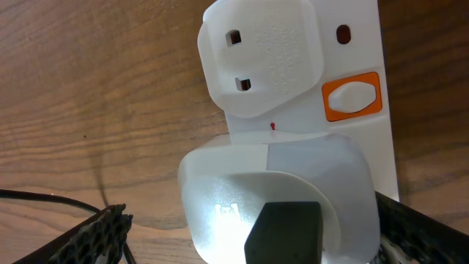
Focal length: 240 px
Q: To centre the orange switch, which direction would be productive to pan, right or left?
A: right
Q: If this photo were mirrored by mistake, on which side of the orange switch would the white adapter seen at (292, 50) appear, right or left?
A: right
